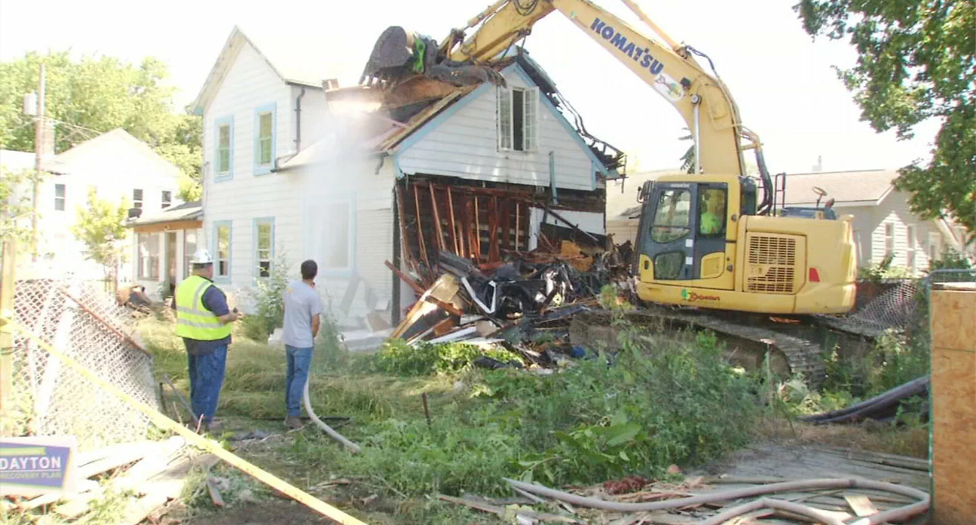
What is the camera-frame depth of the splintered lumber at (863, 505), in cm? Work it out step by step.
Edge pixels: (844, 495), (878, 511)
Physical span across the view ≈ 23.1 cm
Span in the image = sqrt((878 - 844)^2 + (511 - 495)^2) = 38 px
Focal length ≈ 780 px
Distance from the camera = focal length * physical span / span in the image = 780 * 23.1 / 38 = 474.2 cm
